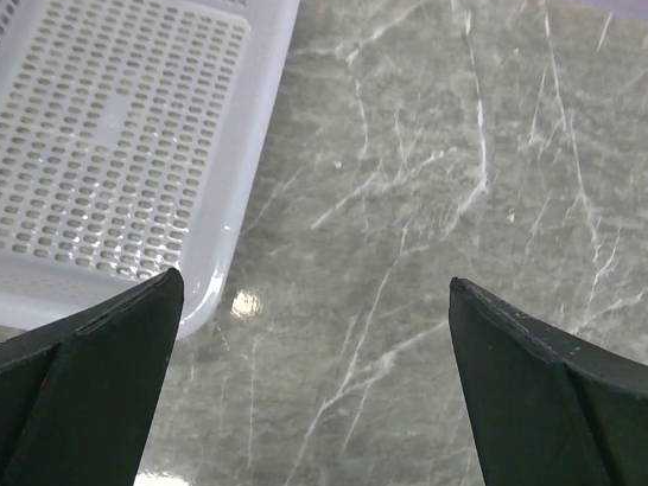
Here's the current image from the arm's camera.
- For my depth test, please say which of point [551, 485] and point [253, 245] is the farther object.
= point [253, 245]
- How far does point [618, 152] lie from the point of view of this shot (inches)? Number only.
= 19.3
- Does point [317, 166] fall at a range of less than 10in from the camera?
= No.
- Let me know the depth of point [330, 347]. Use inches. Number only.
= 15.3
- distance camera point [259, 305]
Use inches. Number only.
= 15.2
